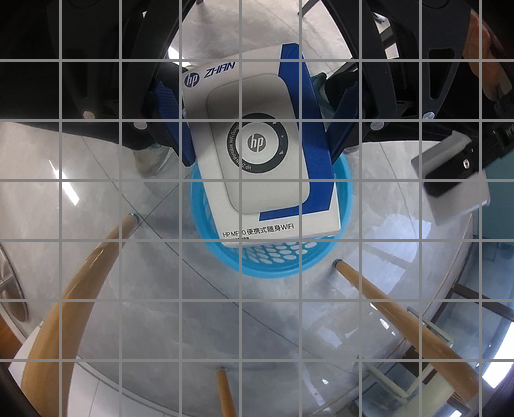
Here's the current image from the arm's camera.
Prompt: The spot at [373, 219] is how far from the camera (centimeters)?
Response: 66.9 cm

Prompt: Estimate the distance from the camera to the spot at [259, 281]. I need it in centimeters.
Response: 58.3 cm

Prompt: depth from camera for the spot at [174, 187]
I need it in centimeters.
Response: 48.0 cm

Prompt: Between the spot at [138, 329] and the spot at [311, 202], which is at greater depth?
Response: the spot at [138, 329]

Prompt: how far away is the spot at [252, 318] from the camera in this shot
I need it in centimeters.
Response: 60.0 cm

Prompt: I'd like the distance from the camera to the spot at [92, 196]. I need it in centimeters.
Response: 41.4 cm

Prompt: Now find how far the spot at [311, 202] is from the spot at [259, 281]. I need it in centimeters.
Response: 52.2 cm

